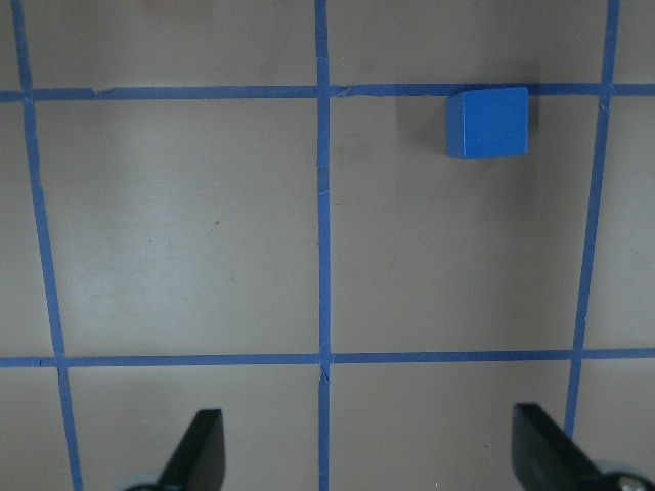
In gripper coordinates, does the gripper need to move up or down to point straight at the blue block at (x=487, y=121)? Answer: To aim directly at the blue block at (x=487, y=121), the end effector must shift, in its own frame, up.
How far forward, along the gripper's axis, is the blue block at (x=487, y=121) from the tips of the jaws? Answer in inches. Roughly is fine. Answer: The remaining forward travel before the fingers are even with the blue block at (x=487, y=121) is 8 in.
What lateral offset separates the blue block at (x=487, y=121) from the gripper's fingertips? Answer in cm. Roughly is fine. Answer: The horizontal offset in the image from the tool tip to the blue block at (x=487, y=121) is 11 cm right.
